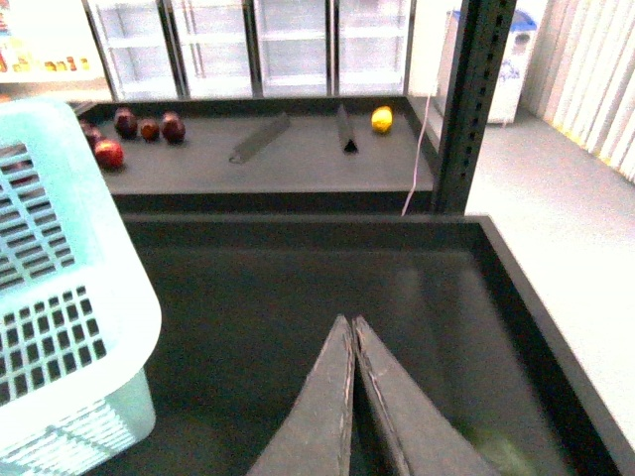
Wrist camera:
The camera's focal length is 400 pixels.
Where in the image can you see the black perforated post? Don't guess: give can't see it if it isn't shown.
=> <476, 99>
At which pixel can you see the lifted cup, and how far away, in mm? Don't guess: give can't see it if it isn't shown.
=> can't see it
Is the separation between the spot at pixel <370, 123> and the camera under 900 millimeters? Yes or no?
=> no
